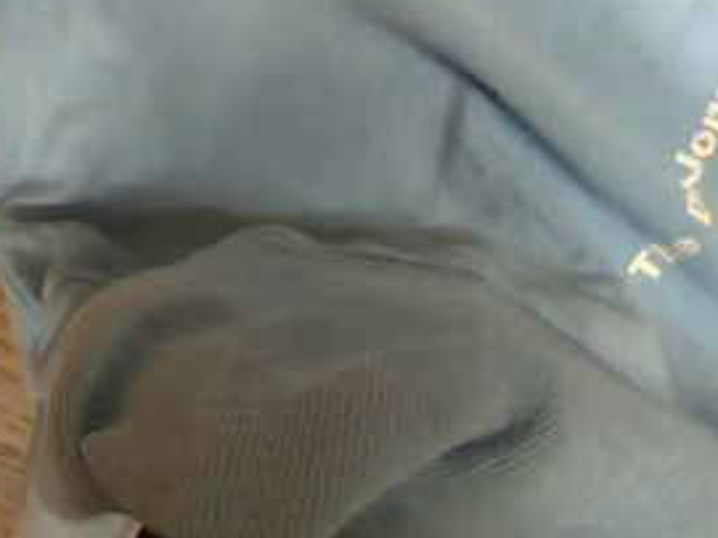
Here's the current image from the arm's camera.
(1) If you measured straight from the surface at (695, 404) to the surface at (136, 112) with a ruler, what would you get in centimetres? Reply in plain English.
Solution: Around 16.8 centimetres.
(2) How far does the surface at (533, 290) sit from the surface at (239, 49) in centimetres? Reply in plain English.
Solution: 9.9 centimetres
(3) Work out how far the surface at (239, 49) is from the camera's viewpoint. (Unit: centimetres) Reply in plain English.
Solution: Close to 21.4 centimetres.
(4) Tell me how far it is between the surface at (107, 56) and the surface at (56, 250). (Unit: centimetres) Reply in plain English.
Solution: Approximately 5.2 centimetres.
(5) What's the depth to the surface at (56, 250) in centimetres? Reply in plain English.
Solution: Approximately 21.8 centimetres.
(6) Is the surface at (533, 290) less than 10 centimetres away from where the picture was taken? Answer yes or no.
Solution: no
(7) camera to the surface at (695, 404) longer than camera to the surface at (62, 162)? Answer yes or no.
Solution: yes
